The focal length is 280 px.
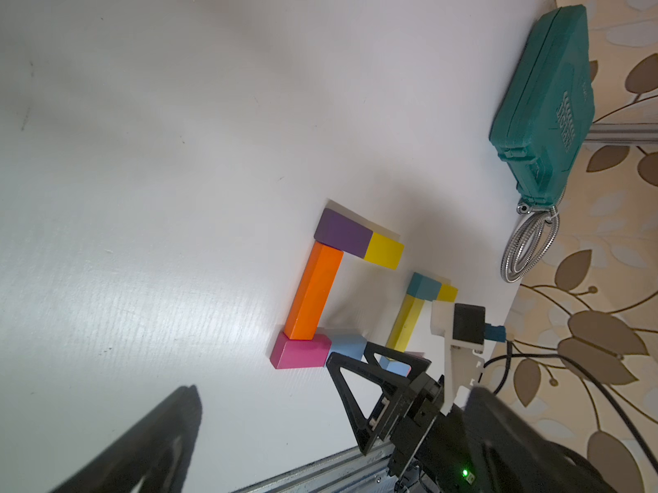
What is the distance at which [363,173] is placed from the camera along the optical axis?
27.3cm

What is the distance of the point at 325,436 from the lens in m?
0.357

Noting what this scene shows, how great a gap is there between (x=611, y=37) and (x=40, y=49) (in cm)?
74.9

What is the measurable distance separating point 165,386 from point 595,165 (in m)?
0.969

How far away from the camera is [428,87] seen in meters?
0.295

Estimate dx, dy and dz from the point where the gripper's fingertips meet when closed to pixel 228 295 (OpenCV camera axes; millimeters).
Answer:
(-83, -13, 128)

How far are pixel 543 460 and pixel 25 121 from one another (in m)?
0.235

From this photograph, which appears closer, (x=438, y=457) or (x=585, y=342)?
(x=438, y=457)

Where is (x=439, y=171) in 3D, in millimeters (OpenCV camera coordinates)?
(140, -90, 348)

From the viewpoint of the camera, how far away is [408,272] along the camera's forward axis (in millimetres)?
370

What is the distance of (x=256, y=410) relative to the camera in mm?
274

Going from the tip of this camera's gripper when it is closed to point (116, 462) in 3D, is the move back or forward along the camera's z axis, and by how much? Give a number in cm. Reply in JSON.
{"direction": "back", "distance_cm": 3.2}

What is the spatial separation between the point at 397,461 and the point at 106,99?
31.6 centimetres

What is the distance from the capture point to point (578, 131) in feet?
1.530

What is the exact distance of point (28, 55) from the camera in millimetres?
131

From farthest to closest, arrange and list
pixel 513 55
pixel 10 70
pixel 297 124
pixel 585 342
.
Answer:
pixel 585 342
pixel 513 55
pixel 297 124
pixel 10 70

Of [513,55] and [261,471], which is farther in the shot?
[513,55]

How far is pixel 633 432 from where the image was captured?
55.2cm

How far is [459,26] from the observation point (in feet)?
0.976

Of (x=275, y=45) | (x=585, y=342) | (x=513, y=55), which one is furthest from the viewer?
(x=585, y=342)

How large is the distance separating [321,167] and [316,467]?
355 millimetres

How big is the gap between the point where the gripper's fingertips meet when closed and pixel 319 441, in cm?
31.5

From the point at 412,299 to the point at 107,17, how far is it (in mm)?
370

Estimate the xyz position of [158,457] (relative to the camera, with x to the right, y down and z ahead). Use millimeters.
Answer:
(-46, 53, 75)

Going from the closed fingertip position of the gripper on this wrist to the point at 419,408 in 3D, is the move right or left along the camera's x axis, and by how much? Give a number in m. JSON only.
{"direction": "right", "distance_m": 0.076}

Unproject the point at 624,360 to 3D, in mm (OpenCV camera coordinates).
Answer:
(636, 230, 581)

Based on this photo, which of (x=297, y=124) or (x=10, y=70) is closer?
(x=10, y=70)
